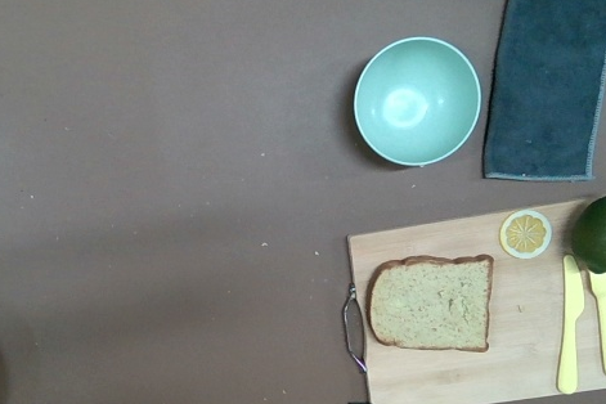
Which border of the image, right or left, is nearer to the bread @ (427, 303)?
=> right
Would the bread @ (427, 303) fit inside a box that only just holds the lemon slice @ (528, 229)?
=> no
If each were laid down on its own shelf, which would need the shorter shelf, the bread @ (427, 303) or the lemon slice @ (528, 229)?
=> the lemon slice
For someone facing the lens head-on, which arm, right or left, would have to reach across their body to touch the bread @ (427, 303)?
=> right
